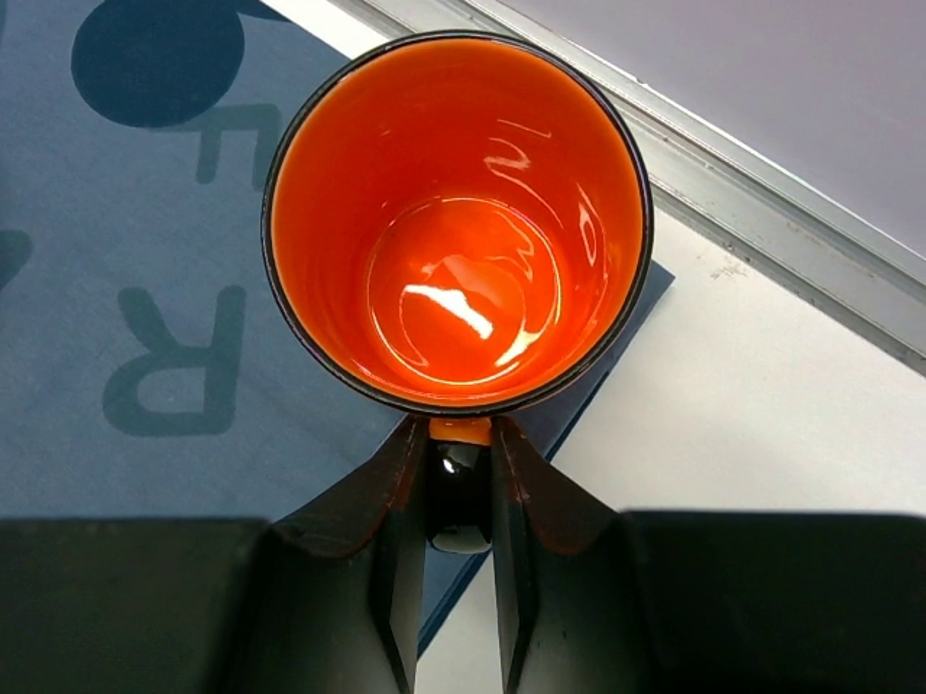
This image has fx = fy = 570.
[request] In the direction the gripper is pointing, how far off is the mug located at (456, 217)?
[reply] 5.4 cm ahead.
